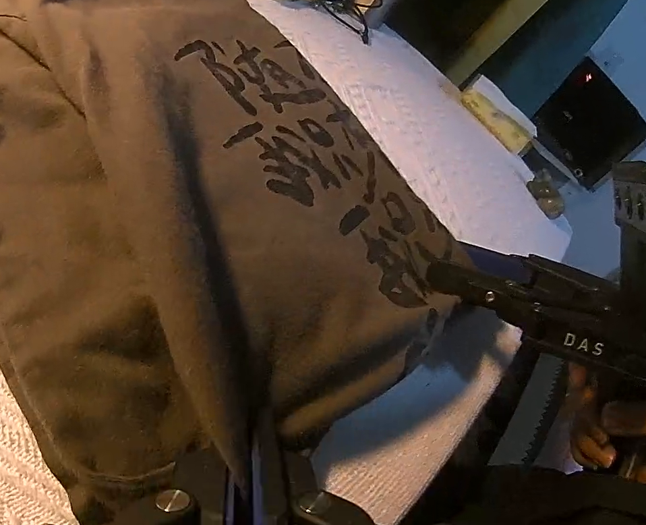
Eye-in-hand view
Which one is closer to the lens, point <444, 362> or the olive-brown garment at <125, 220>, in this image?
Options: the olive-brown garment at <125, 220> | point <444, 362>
the olive-brown garment at <125, 220>

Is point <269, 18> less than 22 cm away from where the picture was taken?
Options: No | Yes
No

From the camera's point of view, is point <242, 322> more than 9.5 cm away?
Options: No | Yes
Yes

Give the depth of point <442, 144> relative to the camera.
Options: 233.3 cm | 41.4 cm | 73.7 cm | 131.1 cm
41.4 cm

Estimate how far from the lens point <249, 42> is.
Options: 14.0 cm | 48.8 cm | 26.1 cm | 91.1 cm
26.1 cm

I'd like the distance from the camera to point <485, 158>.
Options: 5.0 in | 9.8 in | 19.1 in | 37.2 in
19.1 in

